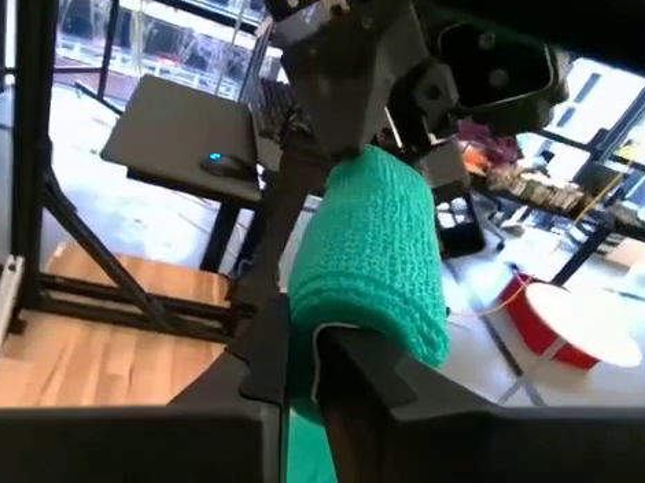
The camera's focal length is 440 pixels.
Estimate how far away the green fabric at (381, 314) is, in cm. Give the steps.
True span: about 3.2 cm
Edges: (291, 314), (445, 314)
Span in the image = 445 - 291 = 154 px
Depth = focal length * true span / span in the image = 440 * 3.2 / 154 = 9.1 cm
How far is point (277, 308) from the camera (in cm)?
9.6
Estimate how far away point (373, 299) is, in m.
0.088
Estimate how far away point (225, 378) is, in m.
0.065
